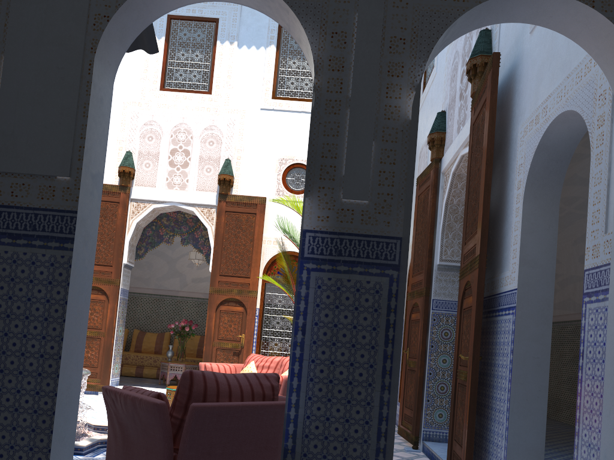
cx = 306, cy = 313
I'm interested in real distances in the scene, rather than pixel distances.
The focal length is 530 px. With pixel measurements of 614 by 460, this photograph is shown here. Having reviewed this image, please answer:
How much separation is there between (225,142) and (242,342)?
8.04 ft

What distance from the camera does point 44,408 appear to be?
1.64 m

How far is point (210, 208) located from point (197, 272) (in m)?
2.46

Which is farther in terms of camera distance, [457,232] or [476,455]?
[457,232]

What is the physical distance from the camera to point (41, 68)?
1.69 metres

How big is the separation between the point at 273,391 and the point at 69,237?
48.9 inches

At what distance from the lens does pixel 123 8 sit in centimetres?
156

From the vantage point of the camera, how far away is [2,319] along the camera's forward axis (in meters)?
1.65

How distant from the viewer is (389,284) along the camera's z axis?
5.37ft

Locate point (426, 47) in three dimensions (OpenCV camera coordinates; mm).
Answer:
(382, -849, 1678)

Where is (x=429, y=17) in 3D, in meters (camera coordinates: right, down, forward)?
(0.39, -0.95, 1.68)

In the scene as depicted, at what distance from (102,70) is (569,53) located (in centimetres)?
188

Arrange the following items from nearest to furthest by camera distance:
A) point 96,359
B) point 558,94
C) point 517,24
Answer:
1. point 558,94
2. point 517,24
3. point 96,359

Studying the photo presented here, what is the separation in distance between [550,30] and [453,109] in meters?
1.90

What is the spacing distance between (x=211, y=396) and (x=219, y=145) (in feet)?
15.7

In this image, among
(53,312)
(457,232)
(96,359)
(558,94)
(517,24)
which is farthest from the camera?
(96,359)

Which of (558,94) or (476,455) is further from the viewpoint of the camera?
(476,455)

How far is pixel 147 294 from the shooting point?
28.4 feet

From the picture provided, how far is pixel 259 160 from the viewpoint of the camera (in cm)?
639

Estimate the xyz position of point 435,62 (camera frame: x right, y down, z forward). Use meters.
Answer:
(1.30, -2.54, 5.33)

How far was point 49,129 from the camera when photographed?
1680 mm

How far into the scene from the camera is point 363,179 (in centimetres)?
165

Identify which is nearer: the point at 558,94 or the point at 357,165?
the point at 357,165
